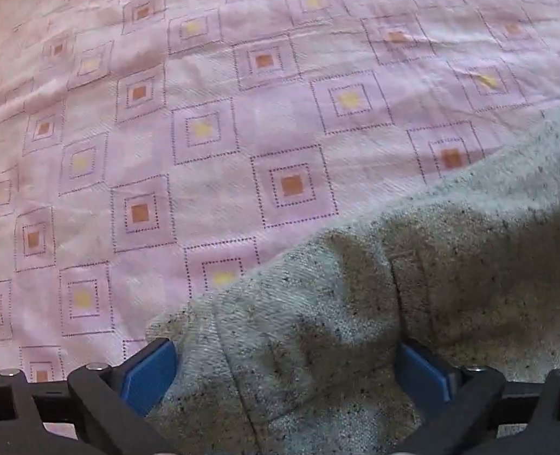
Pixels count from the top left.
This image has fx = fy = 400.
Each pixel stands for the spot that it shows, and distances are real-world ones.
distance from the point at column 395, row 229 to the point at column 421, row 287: 0.023 m
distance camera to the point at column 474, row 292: 0.135 m
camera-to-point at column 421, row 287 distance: 0.135 m
